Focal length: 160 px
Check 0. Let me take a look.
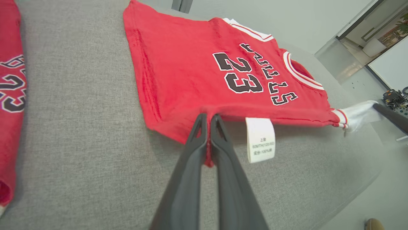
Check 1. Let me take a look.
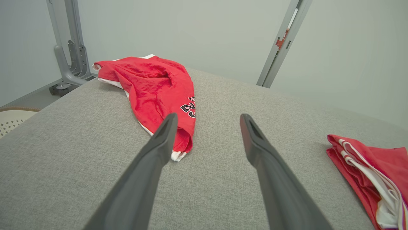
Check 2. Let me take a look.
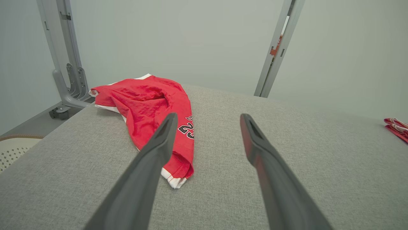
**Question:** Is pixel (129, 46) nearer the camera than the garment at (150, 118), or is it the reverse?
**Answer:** Of pixel (129, 46) and the garment at (150, 118), the shallower in depth is the garment at (150, 118).

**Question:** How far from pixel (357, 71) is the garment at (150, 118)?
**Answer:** The garment at (150, 118) and pixel (357, 71) sit about 962 mm from each other.

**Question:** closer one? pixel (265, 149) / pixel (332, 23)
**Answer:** For pixel (265, 149) versus pixel (332, 23), closer to the camera is pixel (265, 149).

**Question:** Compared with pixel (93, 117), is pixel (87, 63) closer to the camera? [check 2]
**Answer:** No.

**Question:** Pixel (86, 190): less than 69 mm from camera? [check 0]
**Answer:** No.

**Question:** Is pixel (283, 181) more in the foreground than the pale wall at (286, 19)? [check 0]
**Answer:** Yes.

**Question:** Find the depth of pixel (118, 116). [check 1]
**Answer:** The range from the camera to pixel (118, 116) is 264 mm.

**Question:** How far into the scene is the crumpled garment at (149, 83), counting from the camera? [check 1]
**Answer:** The z-distance from the camera to the crumpled garment at (149, 83) is 311 mm.

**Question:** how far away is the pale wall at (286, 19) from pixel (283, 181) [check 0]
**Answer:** A straight line from pixel (283, 181) to the pale wall at (286, 19) would be 878 mm long.

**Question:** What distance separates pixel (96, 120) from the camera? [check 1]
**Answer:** Along the camera's viewing axis, pixel (96, 120) is 248 mm out.

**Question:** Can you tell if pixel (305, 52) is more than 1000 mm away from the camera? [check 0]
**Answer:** No.

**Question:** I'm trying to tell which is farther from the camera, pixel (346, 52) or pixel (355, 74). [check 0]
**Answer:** Of pixel (346, 52) and pixel (355, 74), the camera is farther from pixel (346, 52).

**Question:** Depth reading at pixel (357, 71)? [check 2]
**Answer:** Pixel (357, 71) sits 718 mm from the camera.

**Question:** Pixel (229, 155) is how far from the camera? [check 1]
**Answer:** The distance from the camera to pixel (229, 155) is 241 mm.

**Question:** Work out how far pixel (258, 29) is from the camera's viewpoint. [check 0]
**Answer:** The depth of pixel (258, 29) is 806 mm.

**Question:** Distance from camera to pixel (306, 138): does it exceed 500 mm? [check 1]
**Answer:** No.

